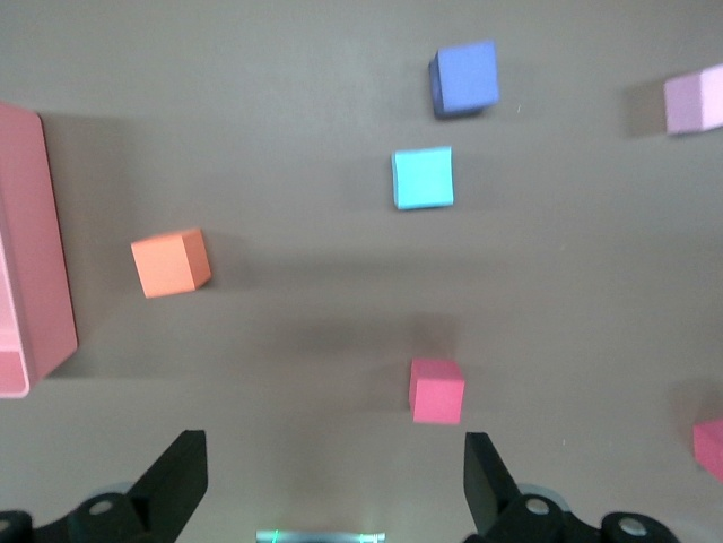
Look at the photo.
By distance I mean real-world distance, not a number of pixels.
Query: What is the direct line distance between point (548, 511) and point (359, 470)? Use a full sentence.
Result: The actual distance between point (548, 511) and point (359, 470) is close to 577 mm.
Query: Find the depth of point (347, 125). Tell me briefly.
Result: The camera is separated from point (347, 125) by 518 mm.
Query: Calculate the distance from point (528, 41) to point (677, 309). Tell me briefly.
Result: From point (528, 41) to point (677, 309) it is 395 mm.
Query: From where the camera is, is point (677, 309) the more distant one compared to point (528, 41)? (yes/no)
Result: yes
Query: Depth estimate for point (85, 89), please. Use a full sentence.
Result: Seen from the camera, point (85, 89) lies at a depth of 506 mm.
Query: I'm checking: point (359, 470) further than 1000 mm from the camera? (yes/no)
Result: no
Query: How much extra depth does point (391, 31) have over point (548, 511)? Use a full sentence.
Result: Along the optical axis, point (391, 31) lies beyond point (548, 511) by 393 mm.
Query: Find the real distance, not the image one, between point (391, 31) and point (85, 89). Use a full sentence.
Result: The direct distance between point (391, 31) and point (85, 89) works out to 362 mm.
